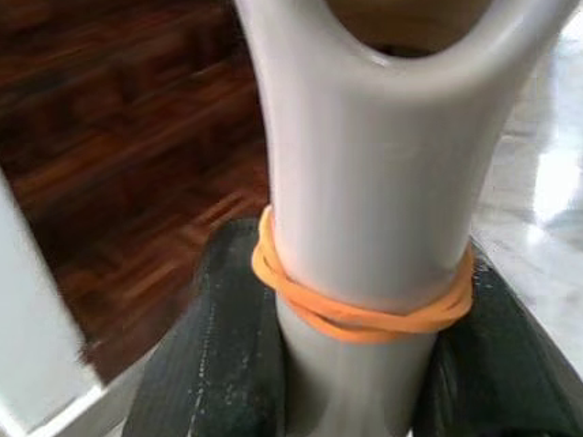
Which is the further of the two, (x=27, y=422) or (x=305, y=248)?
(x=27, y=422)

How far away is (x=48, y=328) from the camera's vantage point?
0.842 m

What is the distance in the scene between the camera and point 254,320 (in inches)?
2.61

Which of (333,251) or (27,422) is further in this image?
(27,422)

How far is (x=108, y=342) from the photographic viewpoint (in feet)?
3.067

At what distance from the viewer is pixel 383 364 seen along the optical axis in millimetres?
64

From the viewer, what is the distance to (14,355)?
0.820 metres

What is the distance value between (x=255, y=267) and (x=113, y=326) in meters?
0.969

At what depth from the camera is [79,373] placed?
2.952 ft

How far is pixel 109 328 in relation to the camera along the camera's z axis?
3.160 feet

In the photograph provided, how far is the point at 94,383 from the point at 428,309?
3.162 feet

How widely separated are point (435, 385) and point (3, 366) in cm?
88.3

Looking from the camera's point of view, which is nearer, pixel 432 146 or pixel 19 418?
pixel 432 146

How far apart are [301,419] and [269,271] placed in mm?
26

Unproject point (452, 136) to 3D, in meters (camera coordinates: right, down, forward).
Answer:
(0.017, -0.008, 0.057)

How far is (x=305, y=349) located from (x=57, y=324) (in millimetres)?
874

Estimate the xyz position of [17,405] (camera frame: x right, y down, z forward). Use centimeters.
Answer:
(-40.9, 27.8, 84.1)

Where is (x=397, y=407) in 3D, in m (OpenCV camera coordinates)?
(0.014, 0.024, 0.072)

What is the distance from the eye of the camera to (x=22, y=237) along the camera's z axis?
0.788 metres

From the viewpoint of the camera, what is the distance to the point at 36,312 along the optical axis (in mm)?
824
